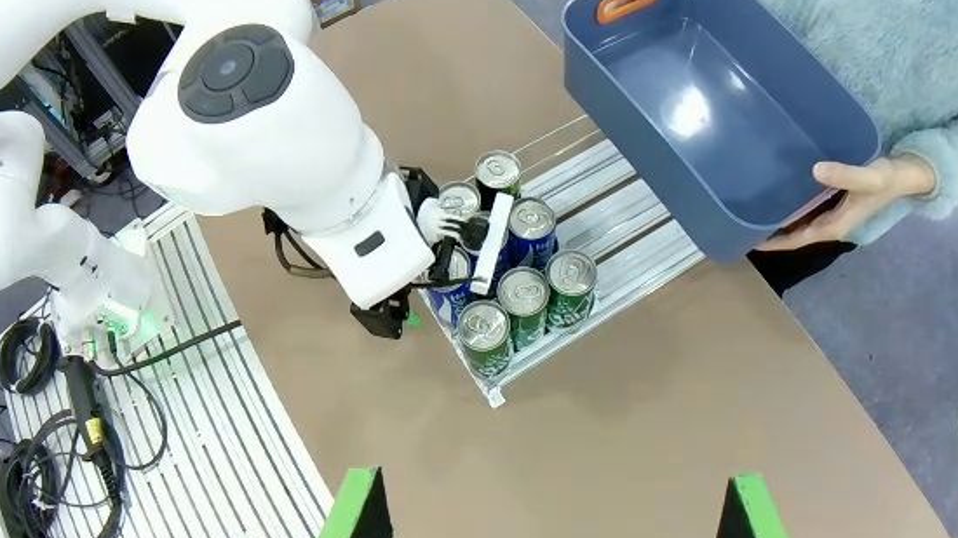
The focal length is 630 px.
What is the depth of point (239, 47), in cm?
29.3
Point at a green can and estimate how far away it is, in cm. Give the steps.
Pixel: (483, 322)
Edge pixels: (460, 343), (508, 337)
Size in the image = sqrt((508 - 460)**2 + (343 - 337)**2) = 48 px
Actual size ~ 4.7 cm
Depth = focal length * actual size / size in the image = 630 * 4.7 / 48 = 61.7 cm
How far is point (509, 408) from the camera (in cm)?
72.0
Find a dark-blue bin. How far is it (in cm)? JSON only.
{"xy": [701, 86], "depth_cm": 61.7}
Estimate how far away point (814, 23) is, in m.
0.572
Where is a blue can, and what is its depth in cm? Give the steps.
Pixel: (533, 242)
Edge pixels: (511, 235), (554, 235)
Size in the image = 554 - 511 = 43 px
Actual size ~ 4.6 cm
Depth = focal length * actual size / size in the image = 630 * 4.6 / 43 = 67.4 cm
